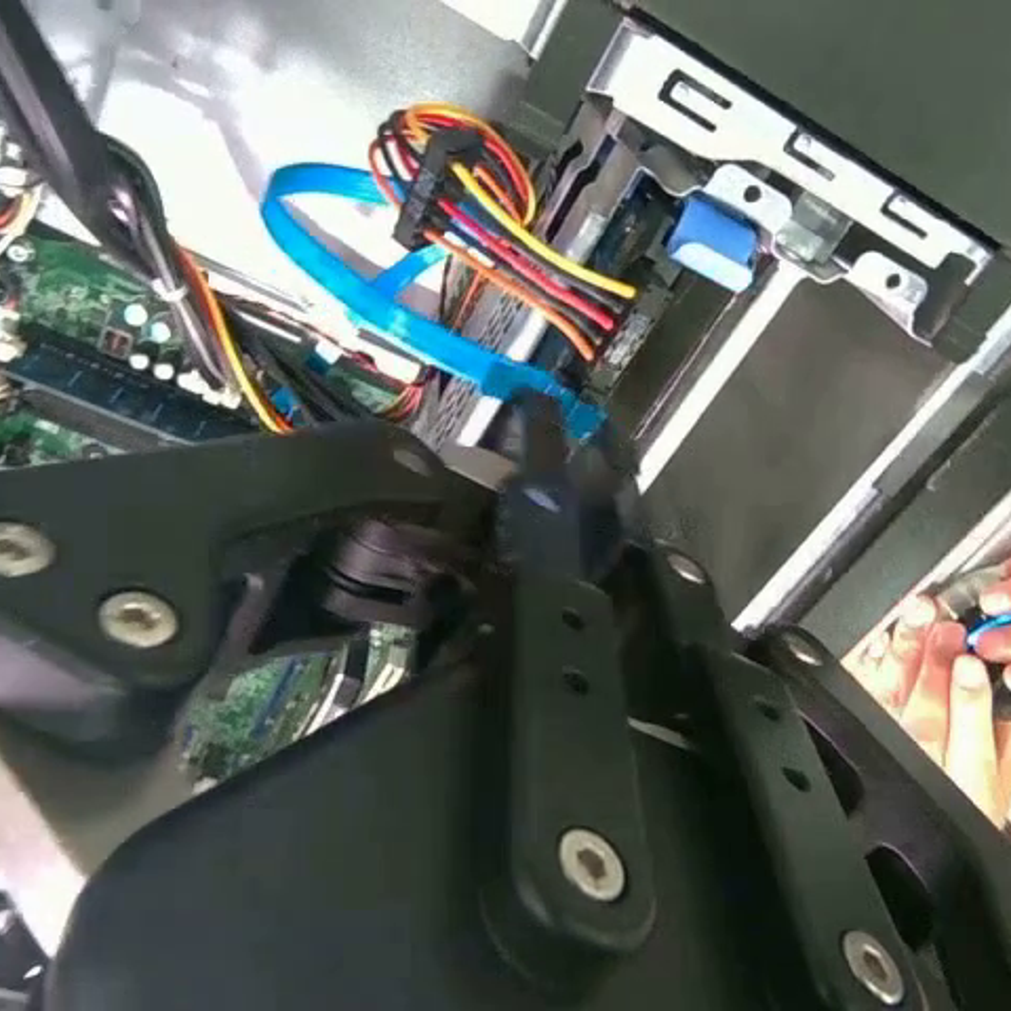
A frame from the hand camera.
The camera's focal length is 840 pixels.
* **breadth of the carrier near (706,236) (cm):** 2
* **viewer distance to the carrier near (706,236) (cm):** 16
